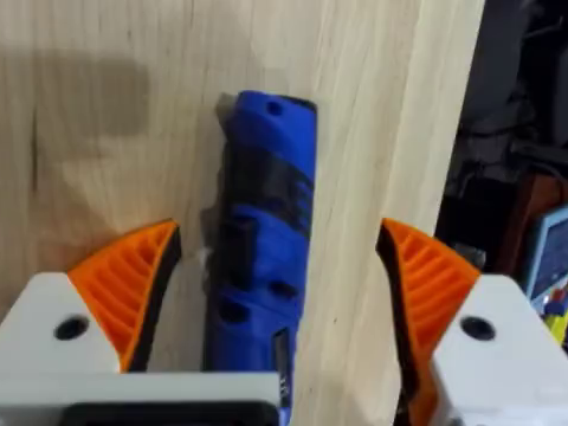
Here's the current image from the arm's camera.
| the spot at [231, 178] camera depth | 8.0in |
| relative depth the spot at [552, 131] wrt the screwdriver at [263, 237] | 45.3in |
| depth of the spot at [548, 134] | 53.3in |
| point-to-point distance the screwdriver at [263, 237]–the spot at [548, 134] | 56.5in |
